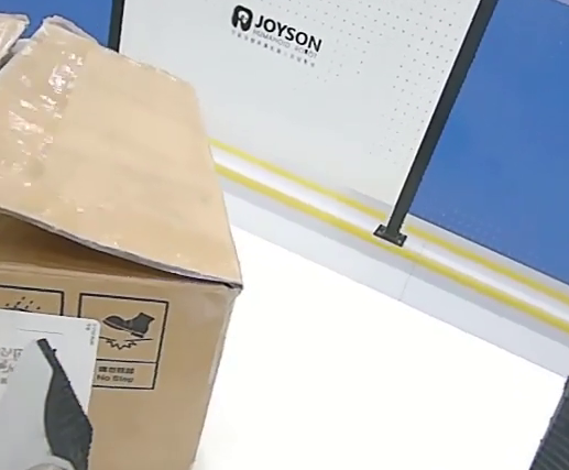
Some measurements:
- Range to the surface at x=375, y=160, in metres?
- Maybe 2.338 metres.
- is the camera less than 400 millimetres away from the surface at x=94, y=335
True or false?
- True.
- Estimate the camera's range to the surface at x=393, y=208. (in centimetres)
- About 237.3 centimetres.
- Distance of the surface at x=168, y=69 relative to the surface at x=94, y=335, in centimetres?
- Close to 252.8 centimetres.
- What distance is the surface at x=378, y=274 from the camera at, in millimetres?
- 1982 millimetres from the camera.
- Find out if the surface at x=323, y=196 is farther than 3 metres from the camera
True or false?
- False.
